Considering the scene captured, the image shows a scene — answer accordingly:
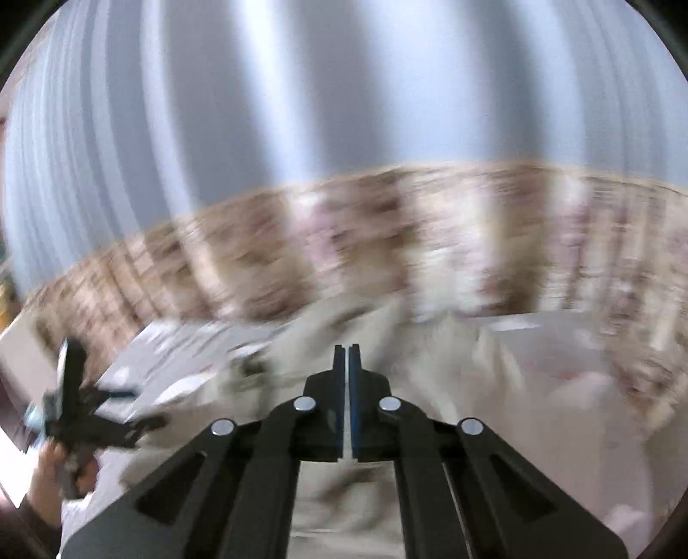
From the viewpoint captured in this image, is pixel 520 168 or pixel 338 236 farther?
pixel 338 236

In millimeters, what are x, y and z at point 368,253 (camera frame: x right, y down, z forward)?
(40, -51, 457)

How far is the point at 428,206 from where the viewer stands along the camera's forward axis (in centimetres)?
42.7

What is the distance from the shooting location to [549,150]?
31.0 centimetres

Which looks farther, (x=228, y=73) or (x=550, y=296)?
(x=550, y=296)

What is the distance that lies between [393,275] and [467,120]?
315mm

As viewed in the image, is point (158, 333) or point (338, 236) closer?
point (338, 236)

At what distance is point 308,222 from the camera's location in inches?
19.62

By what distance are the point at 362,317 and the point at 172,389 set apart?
37.9cm

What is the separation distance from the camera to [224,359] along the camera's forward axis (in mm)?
449

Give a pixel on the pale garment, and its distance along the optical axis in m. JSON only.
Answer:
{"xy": [434, 366], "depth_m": 0.365}

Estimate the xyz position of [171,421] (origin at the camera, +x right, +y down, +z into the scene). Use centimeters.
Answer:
(-20.4, 16.2, 23.1)

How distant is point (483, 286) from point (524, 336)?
11.5 cm

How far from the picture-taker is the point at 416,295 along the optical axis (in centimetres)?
54.2

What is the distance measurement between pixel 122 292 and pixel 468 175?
904 mm

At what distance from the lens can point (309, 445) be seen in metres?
0.064

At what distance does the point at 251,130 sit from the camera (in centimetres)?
39.2

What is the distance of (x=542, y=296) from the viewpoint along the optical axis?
42.5 cm
